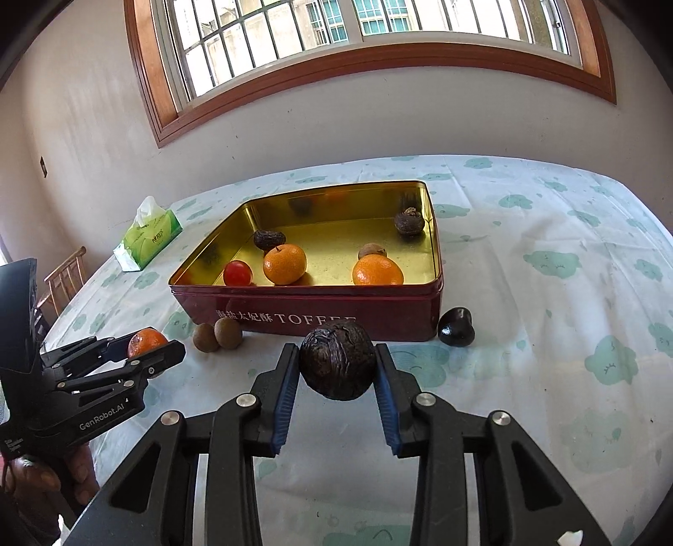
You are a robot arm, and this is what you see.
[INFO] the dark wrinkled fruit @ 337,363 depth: 10.1 centimetres
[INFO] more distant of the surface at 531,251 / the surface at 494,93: the surface at 494,93
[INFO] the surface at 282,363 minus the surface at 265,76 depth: -41.4 centimetres
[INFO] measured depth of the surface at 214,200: 56.8 centimetres
